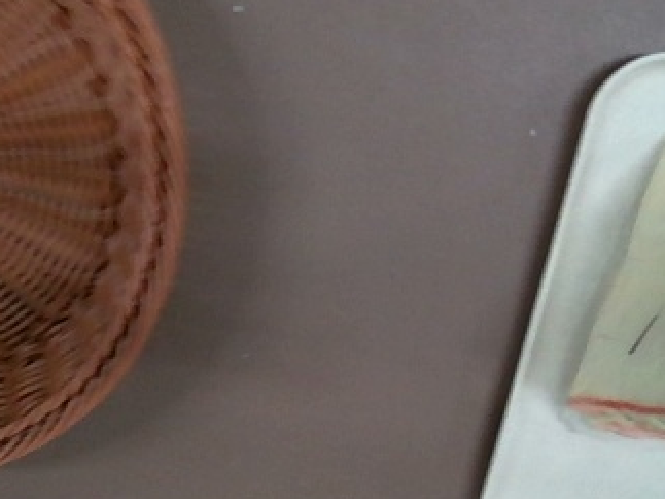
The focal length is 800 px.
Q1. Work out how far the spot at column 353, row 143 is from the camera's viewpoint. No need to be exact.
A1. 383 millimeters, roughly.

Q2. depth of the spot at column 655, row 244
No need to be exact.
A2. That's 366 millimeters.

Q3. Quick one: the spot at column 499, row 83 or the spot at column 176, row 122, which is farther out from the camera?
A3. Looks like the spot at column 499, row 83.

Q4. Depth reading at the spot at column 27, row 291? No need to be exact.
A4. 378 millimeters or so.

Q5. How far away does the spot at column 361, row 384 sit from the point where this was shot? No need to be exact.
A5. I'd estimate 407 millimeters.

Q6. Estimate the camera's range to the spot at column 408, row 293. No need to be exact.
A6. Roughly 399 millimeters.

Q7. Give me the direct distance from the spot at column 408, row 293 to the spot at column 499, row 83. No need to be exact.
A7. Somewhere around 108 millimeters.

